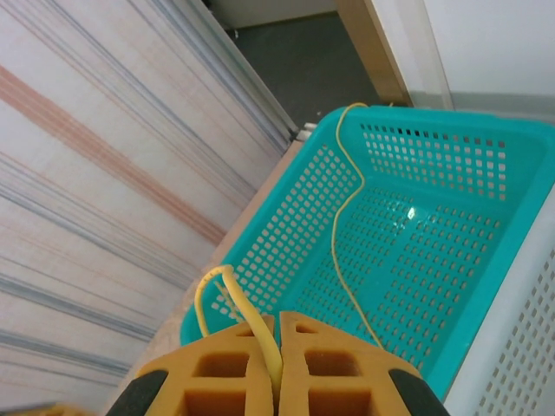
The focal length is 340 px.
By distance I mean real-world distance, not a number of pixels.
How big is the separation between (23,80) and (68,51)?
2.59 inches

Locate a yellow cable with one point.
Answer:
(334, 236)

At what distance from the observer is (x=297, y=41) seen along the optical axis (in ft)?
8.885

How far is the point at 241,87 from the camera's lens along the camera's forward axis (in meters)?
0.601

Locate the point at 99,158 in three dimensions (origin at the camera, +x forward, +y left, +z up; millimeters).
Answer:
(508, 263, 71)

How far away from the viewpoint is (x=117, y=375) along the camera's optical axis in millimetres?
626

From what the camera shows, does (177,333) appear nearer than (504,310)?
No

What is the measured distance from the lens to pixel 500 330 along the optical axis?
0.742ft

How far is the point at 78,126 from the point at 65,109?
0.085 ft

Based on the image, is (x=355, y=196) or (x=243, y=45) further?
(x=243, y=45)

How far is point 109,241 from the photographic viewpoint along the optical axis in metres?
0.552

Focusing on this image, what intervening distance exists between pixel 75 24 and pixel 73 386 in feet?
1.870

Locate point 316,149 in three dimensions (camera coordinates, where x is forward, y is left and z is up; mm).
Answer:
(443, -53, 73)

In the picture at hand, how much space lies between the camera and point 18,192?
459 millimetres

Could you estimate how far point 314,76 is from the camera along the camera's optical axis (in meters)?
2.280

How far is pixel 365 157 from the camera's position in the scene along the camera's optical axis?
465mm

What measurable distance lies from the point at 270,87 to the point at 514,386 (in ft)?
8.353

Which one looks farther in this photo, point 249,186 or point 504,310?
point 249,186
